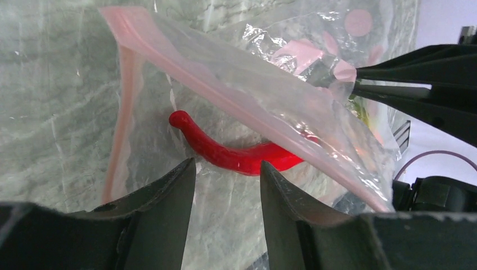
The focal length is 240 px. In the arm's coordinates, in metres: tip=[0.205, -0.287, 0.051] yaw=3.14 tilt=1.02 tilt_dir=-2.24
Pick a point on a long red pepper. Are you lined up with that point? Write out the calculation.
Long red pepper: at (236, 154)
Going straight down, the gripper lands at: (201, 157)
Offset right in the picture ≈ 0.027 m
Offset up in the picture ≈ -0.001 m
Picture right, in the arm's axes = (cos(yaw), sin(yaw)) = (cos(3.14), sin(3.14)) = (-1.000, 0.002)
Picture up, in the arm's axes = (-sin(yaw), cos(yaw)) = (-0.002, -1.000)
Move = offset right × picture right + offset up × picture up = 0.027 × (-1.000, 0.002) + (-0.001) × (-0.002, -1.000) = (-0.027, 0.001) m
Target = tip + move = (0.205, -0.287) + (-0.027, 0.001) = (0.178, -0.286) m
Distance to move = √((-0.027)² + 0.001²) = 0.027 m
Lined up (within 0.02 m)? 0.027 ≥ 0.02, so no
